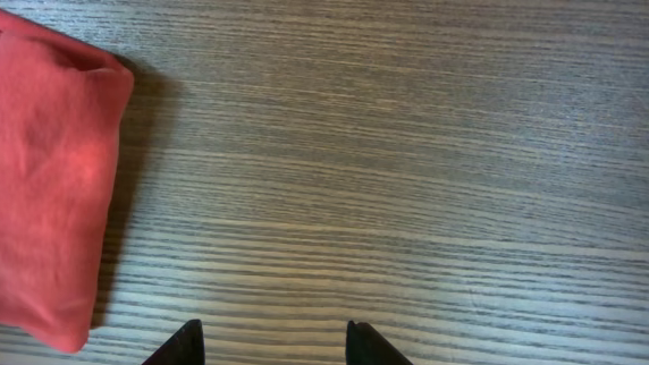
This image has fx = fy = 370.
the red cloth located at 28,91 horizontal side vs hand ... Left.
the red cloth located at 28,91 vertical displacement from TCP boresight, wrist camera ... 51 millimetres up.
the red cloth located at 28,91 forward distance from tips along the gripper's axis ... 79 millimetres.
